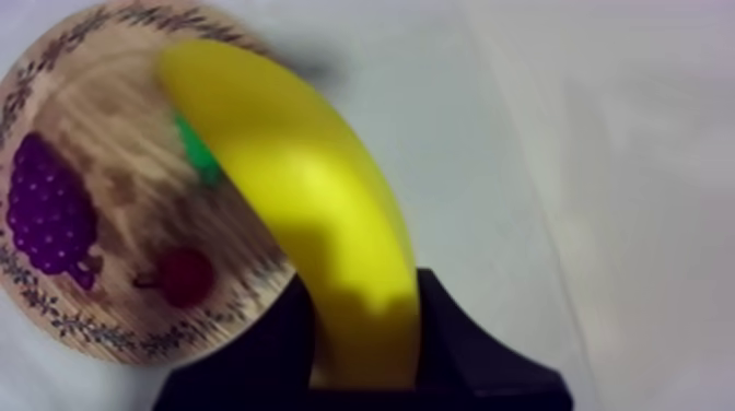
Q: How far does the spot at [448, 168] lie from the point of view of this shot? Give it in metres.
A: It's roughly 0.417 metres from the lens.
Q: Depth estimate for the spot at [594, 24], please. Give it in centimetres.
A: Its depth is about 32.4 centimetres.
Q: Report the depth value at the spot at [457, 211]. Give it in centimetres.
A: Around 42.5 centimetres.
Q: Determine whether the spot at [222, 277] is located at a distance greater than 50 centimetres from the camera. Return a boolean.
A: False
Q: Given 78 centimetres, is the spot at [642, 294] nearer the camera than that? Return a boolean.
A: True
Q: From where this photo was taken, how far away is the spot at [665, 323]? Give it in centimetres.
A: The spot at [665, 323] sits about 40.9 centimetres away.
